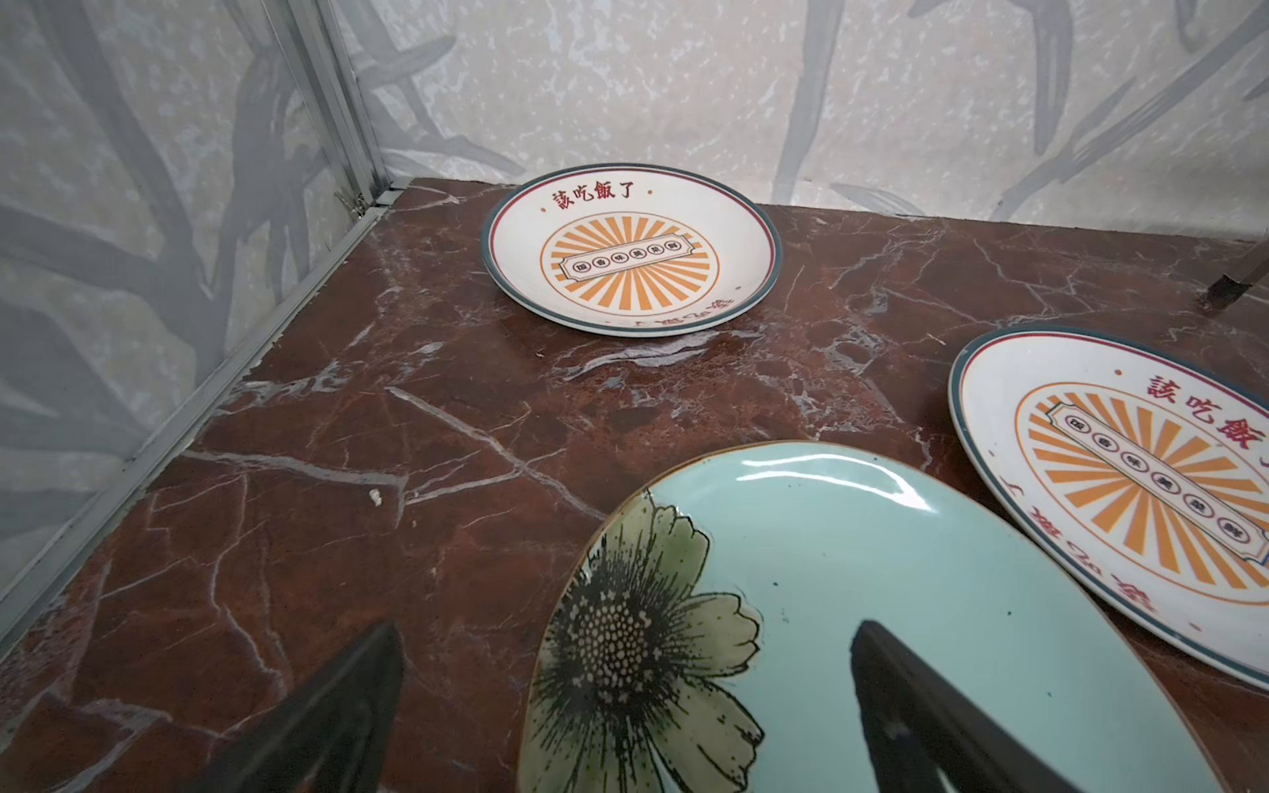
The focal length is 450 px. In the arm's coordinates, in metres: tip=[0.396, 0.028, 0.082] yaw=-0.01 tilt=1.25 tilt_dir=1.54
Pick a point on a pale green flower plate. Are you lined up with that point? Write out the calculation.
Pale green flower plate: at (694, 689)
Spot straight below the gripper: (626, 712)
Gap right in the picture ≈ 0.022 m
Gap up in the picture ≈ 0.007 m
Picture right, in the arm's axes = (cos(yaw), sin(yaw)) = (cos(-0.01), sin(-0.01)) = (1.000, -0.010)
Picture up, in the arm's axes = (-sin(yaw), cos(yaw)) = (0.010, 1.000)
Move = gap right × picture right + gap up × picture up = 0.022 × (1.000, -0.010) + 0.007 × (0.010, 1.000) = (0.022, 0.007) m
New position = tip + move = (0.396, 0.028) + (0.022, 0.007) = (0.418, 0.035) m
Distance to move = √(0.022² + 0.007²) = 0.023 m
Lined up (within 0.02 m)? 0.023 ≥ 0.02, so no
